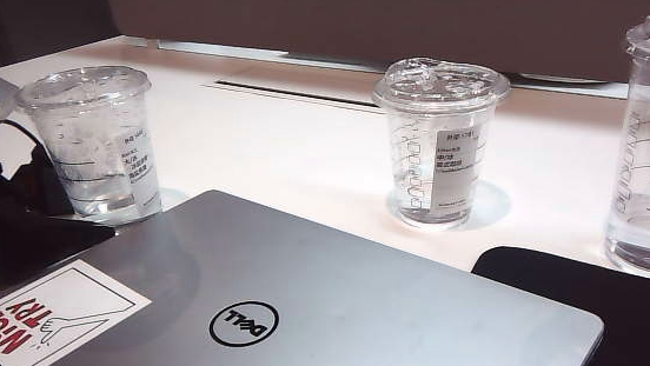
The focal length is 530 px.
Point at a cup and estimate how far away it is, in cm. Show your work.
Location: (86, 112)
Edges: (81, 69), (95, 220)
Span in the image = sqrt((95 - 81)^2 + (220 - 69)^2) = 152 px
Physical span ≈ 11.2 cm
Depth = focal length * physical span / span in the image = 530 * 11.2 / 152 = 39.1 cm
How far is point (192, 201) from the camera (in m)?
0.442
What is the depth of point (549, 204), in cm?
43.8
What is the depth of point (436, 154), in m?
0.377
